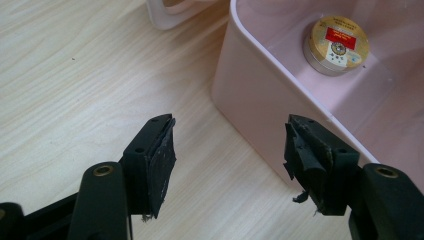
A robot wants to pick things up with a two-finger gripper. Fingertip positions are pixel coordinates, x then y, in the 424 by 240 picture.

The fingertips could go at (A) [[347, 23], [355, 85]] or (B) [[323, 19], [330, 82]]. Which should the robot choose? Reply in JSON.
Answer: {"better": "B", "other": "slips"}

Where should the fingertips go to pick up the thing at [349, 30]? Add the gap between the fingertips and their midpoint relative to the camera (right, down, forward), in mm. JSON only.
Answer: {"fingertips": [[304, 25], [357, 76]], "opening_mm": 90, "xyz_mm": [147, -86, 266]}

